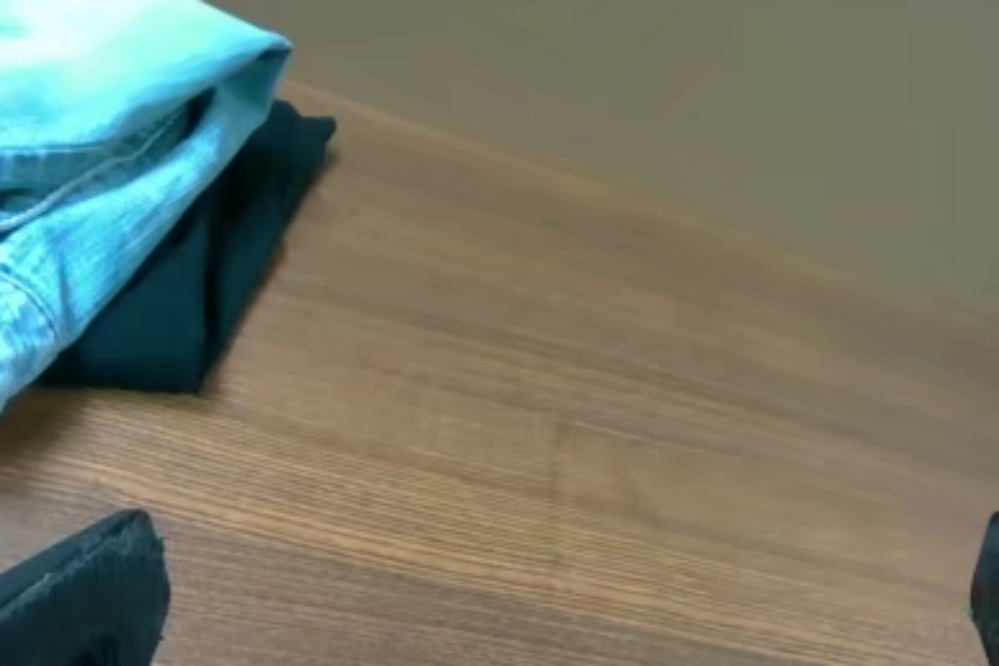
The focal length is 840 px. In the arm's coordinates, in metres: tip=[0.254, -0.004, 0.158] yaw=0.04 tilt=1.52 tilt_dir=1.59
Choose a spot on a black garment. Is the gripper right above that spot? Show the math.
Black garment: at (153, 342)
Going straight down, the gripper lands: below the image
Offset right in the image ≈ -0.104 m
Offset up in the image ≈ 0.182 m
Image right, in the arm's axes = (cos(yaw), sin(yaw)) = (cos(0.04), sin(0.04)) = (0.999, 0.040)
Image up, in the arm's axes = (-sin(yaw), cos(yaw)) = (-0.040, 0.999)
Move = offset right × image right + offset up × image up = -0.104 × (0.999, 0.040) + 0.182 × (-0.040, 0.999) = (-0.111, 0.178) m
Target = tip + move = (0.254, -0.004) + (-0.111, 0.178) = (0.143, 0.174) m
Length of the move = √((-0.111)² + 0.178²) = 0.210 m
Lined up (within 0.02 m)? 0.210 ≥ 0.02, so no
